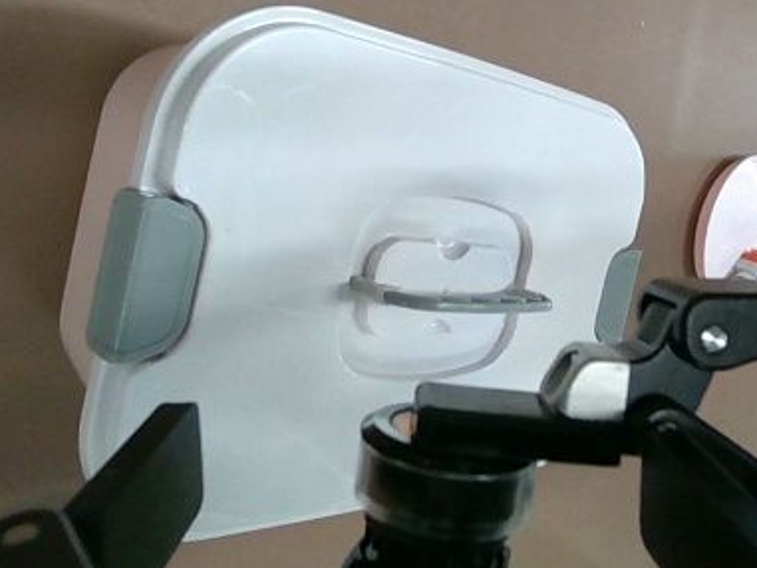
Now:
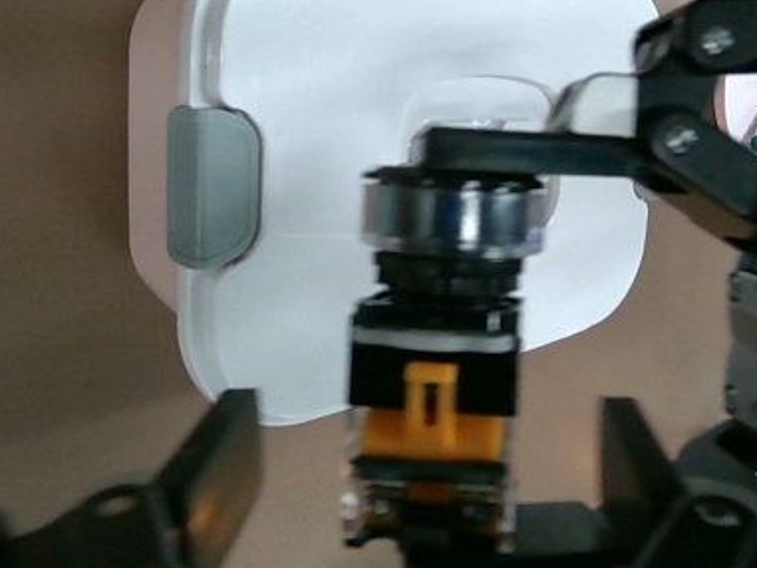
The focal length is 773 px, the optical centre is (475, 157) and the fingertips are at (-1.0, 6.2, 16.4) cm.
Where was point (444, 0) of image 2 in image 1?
[424, 118]
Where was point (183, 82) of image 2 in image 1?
[138, 164]
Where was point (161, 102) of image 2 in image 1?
[117, 176]
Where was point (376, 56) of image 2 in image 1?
[344, 164]
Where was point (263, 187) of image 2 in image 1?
[200, 284]
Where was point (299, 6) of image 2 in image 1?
[271, 106]
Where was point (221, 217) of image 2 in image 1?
[149, 310]
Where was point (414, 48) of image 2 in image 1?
[385, 162]
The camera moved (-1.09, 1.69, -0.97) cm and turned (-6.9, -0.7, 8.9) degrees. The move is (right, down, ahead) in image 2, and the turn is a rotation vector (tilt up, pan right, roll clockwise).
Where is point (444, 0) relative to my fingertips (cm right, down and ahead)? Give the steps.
Match in image 1: (424, 118)
Lens distortion: small
Corrected for the turn = (424, 118) rotated by (6.9, 0.7, -8.9) degrees = (420, 32)
Shift in y = 32 - 0 = 32 px
Pixels from centre = 32 - 157 = -125 px
Depth = (focal length · move down - pixels from centre · move ahead) / shift = (773 · 1.69 - (-125) · (-0.97)) / 32 = (1306.37 - 121.25) / 32 = 1185.12 / 32 = 37.0 cm
Right of the camera = (x - centre x) · depth / focal length = (444 - 475) · 37.0 / 773 = -1.5 cm
Down from the camera = (y - centre y) · depth / focal length = (0 - 157) · 37.0 / 773 = -7.5 cm
From the fingertips = (right, down, depth) - fingertips = (-1.5, -7.5, 37.0) - (-1.0, 6.2, 16.4) = (-0.5, -13.7, 20.6) cm
If I closed now, would that point be between the fingertips? no
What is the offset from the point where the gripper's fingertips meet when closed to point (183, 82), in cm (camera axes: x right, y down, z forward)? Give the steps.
Match in image 1: (138, 164)
Lens distortion: small
Corrected for the turn = (138, 164) rotated by (6.9, 0.7, -8.9) degrees = (146, 123)
Shift in y = 123 - 82 = 41 px
Pixels from centre = 123 - 157 = -34 px
Depth = (focal length · move down - pixels from centre · move ahead) / shift = (773 · 1.69 - (-34) · (-0.97)) / 41 = (1306.37 - 32.98) / 41 = 1273.39 / 41 = 31.1 cm
Right of the camera = (x - centre x) · depth / focal length = (183 - 475) · 31.1 / 773 = -11.7 cm
Down from the camera = (y - centre y) · depth / focal length = (82 - 157) · 31.1 / 773 = -3.0 cm
From the fingertips = (right, down, depth) - fingertips = (-11.7, -3.0, 31.1) - (-1.0, 6.2, 16.4) = (-10.7, -9.2, 14.7) cm
If I closed now, would that point be between the fingertips? no
